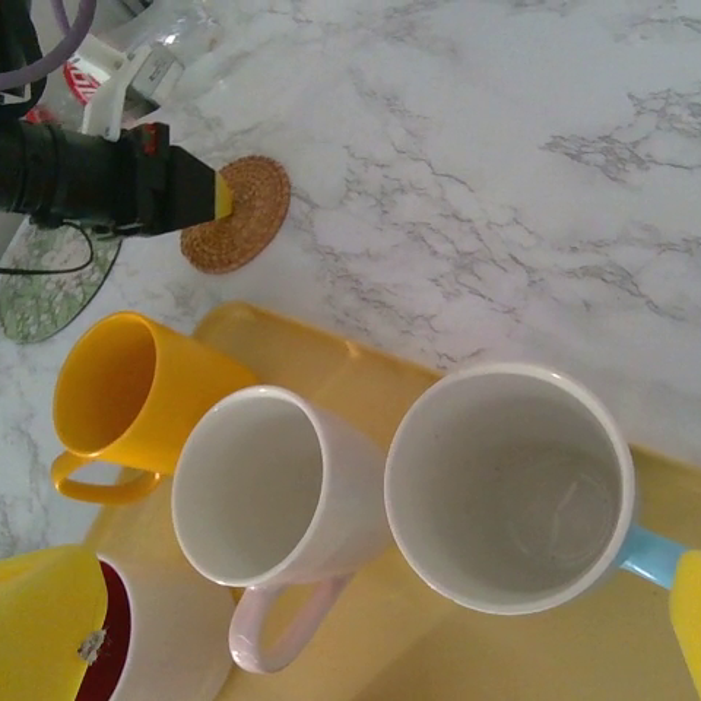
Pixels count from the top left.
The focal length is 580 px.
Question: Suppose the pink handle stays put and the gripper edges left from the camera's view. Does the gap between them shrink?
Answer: yes

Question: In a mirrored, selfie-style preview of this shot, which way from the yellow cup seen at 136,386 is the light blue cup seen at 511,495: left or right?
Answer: left

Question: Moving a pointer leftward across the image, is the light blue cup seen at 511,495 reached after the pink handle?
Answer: no

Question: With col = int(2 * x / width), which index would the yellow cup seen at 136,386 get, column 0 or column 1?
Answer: column 0

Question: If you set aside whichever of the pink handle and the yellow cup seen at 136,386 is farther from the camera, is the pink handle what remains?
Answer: yes

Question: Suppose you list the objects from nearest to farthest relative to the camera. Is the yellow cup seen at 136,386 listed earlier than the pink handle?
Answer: no

